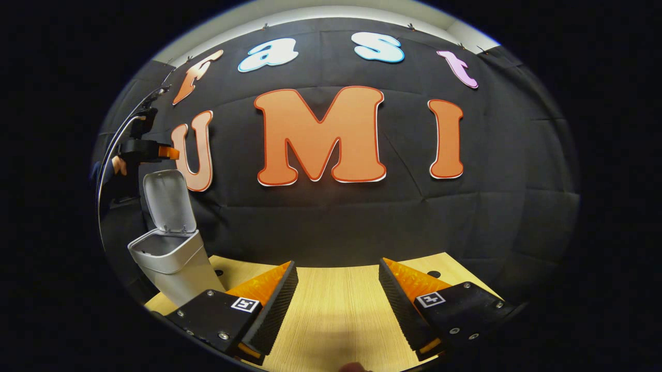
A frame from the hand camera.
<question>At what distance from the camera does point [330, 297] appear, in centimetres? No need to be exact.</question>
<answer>40cm.</answer>
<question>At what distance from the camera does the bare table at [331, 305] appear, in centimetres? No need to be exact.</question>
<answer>37cm.</answer>
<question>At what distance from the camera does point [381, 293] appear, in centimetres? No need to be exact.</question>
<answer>39cm.</answer>
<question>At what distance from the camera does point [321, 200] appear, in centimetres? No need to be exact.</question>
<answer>46cm.</answer>
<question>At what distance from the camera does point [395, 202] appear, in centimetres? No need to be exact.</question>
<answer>46cm.</answer>
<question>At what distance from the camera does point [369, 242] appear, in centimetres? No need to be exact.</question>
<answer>50cm.</answer>
